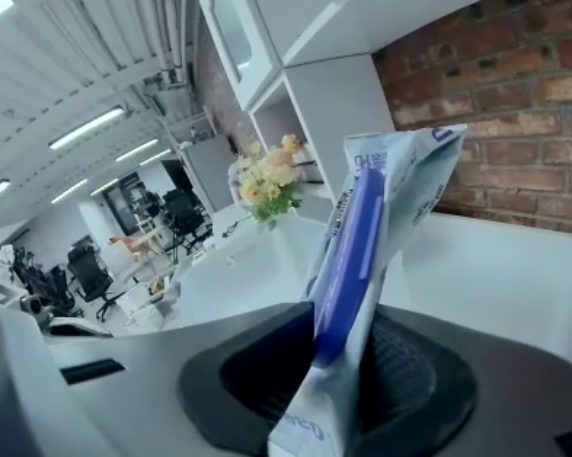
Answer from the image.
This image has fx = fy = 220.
Say the depth of the surface at (x=379, y=106). 0.41 m
Say the depth of the surface at (x=176, y=318). 2.34 m
Say the depth of the surface at (x=450, y=86). 0.32 m
Say the depth of the surface at (x=354, y=32). 0.24 m
Say the depth of the surface at (x=159, y=149). 4.11 m
